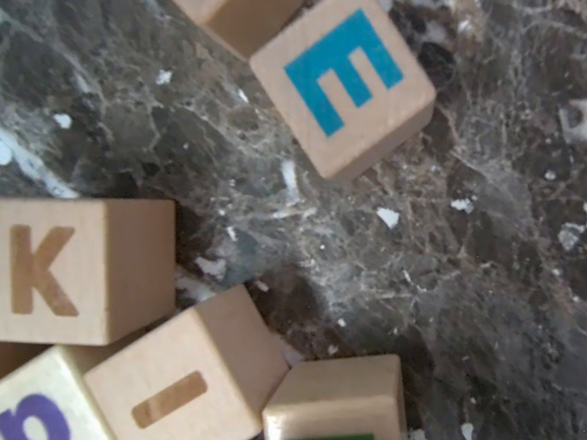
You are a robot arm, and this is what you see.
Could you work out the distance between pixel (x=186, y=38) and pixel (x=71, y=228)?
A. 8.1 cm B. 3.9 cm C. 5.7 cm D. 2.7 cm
C

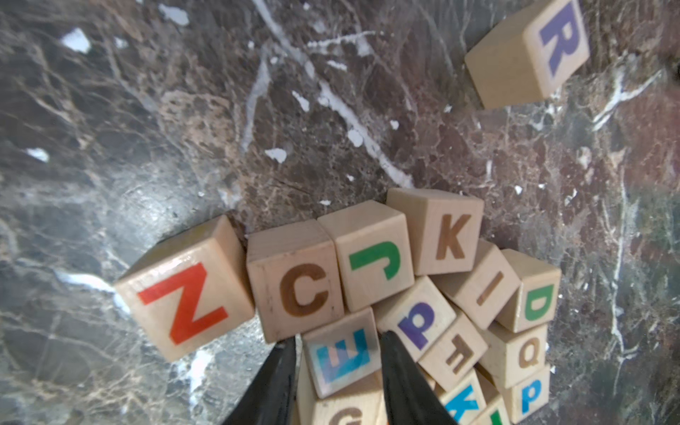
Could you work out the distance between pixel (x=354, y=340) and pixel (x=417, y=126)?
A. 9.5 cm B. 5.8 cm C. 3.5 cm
A

